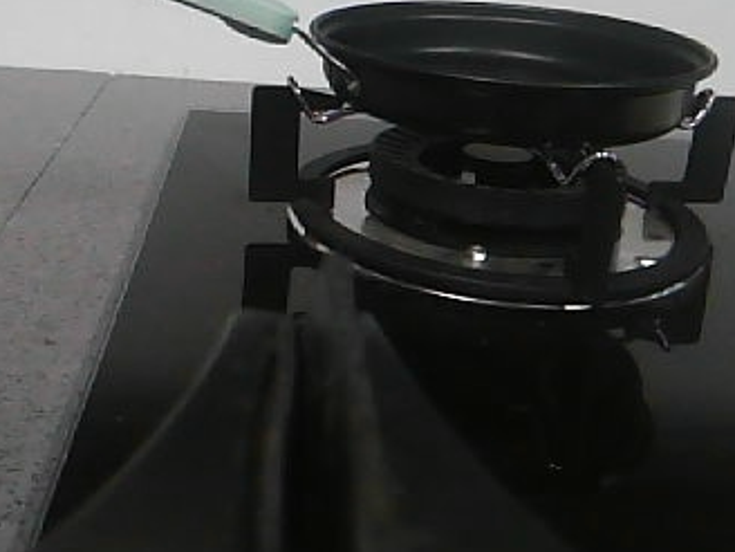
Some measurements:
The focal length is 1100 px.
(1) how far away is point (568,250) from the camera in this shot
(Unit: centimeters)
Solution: 43.2cm
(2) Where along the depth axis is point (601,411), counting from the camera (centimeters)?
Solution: 34.8cm
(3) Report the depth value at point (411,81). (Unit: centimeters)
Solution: 39.8cm
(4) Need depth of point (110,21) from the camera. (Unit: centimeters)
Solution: 70.7cm
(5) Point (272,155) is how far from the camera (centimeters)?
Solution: 45.0cm
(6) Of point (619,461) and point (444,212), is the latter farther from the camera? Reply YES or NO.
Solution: YES
